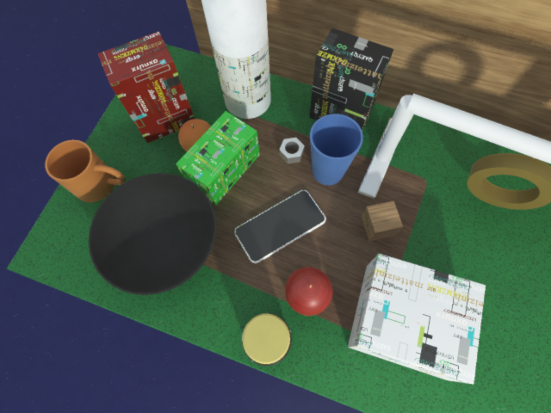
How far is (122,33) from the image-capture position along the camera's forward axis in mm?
2035

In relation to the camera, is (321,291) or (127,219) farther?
(127,219)

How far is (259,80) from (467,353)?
1.633 feet

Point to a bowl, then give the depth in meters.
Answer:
(152, 234), 0.625 meters

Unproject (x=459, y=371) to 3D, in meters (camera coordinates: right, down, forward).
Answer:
(0.227, 0.204, 0.470)

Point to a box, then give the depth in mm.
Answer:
(220, 157), 590 mm

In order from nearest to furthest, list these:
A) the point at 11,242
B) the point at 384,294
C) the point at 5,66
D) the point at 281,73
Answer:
the point at 384,294 < the point at 281,73 < the point at 11,242 < the point at 5,66

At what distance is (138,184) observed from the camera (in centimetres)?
60.8

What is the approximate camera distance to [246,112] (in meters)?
0.69

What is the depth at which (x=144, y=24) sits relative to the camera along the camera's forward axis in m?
2.06

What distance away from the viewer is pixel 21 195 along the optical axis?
1694 mm

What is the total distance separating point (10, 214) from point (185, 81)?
4.503ft

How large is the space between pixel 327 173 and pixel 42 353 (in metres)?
1.43

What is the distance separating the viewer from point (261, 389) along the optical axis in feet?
4.56

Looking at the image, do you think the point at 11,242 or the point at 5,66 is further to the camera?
the point at 5,66

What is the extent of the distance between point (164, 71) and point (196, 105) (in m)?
0.16

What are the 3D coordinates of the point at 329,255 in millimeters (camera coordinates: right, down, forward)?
(87, 78, 611)

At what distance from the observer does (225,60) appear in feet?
1.89

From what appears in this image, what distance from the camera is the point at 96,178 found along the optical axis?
24.04 inches
